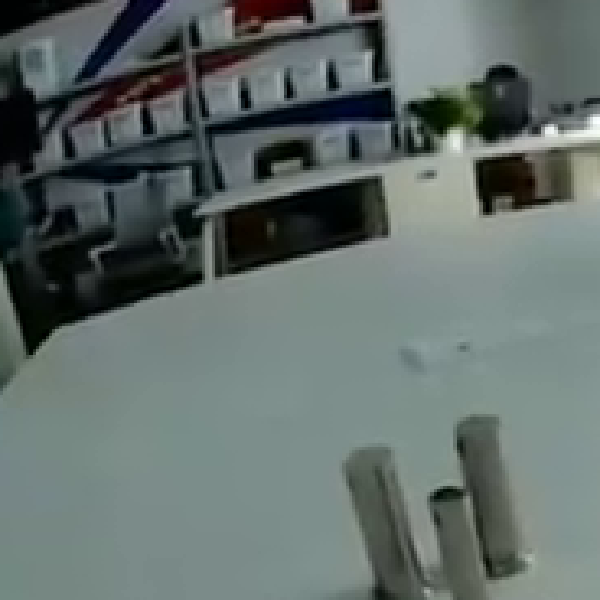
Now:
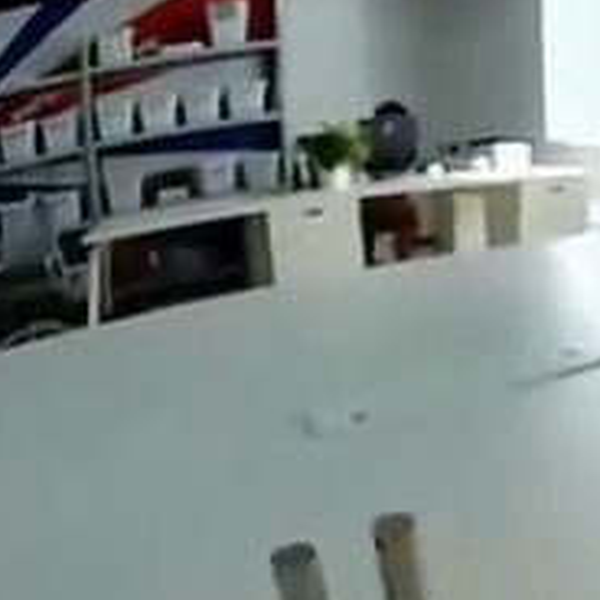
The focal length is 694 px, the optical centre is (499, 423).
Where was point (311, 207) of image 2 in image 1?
[425, 169]
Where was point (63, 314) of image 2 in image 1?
[178, 284]
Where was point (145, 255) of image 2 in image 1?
[261, 226]
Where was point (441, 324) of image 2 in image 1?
[551, 263]
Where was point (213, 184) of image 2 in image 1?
[326, 154]
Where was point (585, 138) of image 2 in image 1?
out of view
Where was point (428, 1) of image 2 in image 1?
out of view
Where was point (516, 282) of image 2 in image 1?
out of view
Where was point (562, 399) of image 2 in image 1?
out of view
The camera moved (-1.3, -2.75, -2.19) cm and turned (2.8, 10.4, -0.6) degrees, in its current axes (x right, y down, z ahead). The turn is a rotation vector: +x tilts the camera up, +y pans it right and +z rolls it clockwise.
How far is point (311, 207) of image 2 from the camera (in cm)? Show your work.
Same point in image 1: (425, 169)
Lens distortion: too large to triangulate
Depth: about 272.8 cm
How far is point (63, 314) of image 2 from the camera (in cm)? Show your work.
Same point in image 1: (178, 284)
Lens distortion: too large to triangulate
Depth: about 378.3 cm
